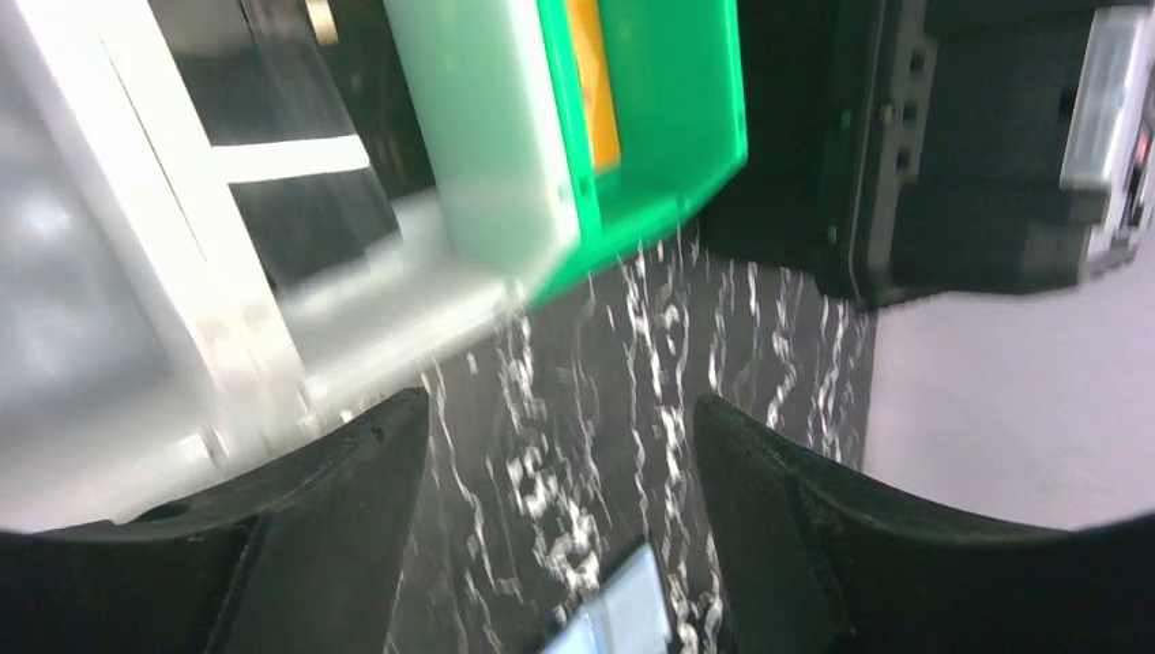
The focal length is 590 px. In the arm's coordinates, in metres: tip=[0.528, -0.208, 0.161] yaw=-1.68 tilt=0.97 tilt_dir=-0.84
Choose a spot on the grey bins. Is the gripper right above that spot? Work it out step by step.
Grey bins: at (68, 286)
Spot straight below the gripper: (379, 341)
Offset right in the image ~ -0.082 m
Offset up in the image ~ 0.024 m
Image right, in the arm's axes = (cos(yaw), sin(yaw)) = (cos(-1.68), sin(-1.68)) = (-0.109, -0.994)
Image up, in the arm's axes = (-sin(yaw), cos(yaw)) = (0.994, -0.109)
Move = offset right * image right + offset up * image up = -0.082 * (-0.109, -0.994) + 0.024 * (0.994, -0.109) = (0.033, 0.079) m
New position = tip + move = (0.528, -0.208) + (0.033, 0.079) = (0.561, -0.129) m
Length of the move = sqrt(0.033**2 + 0.079**2) = 0.086 m
Lined up (within 0.02 m)? 0.086 >= 0.02, so no
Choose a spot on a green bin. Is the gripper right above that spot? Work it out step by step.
Green bin: at (668, 164)
Spot straight below the gripper: (379, 341)
Offset right in the image ~ 0.173 m
Offset up in the image ~ 0.071 m
Image right, in the arm's axes = (cos(yaw), sin(yaw)) = (cos(-1.68), sin(-1.68)) = (-0.109, -0.994)
Image up, in the arm's axes = (-sin(yaw), cos(yaw)) = (0.994, -0.109)
Move = offset right * image right + offset up * image up = 0.173 * (-0.109, -0.994) + 0.071 * (0.994, -0.109) = (0.052, -0.180) m
New position = tip + move = (0.528, -0.208) + (0.052, -0.180) = (0.580, -0.388) m
Length of the move = sqrt(0.052**2 + (-0.180)**2) = 0.187 m
Lined up (within 0.02 m)? 0.187 >= 0.02, so no
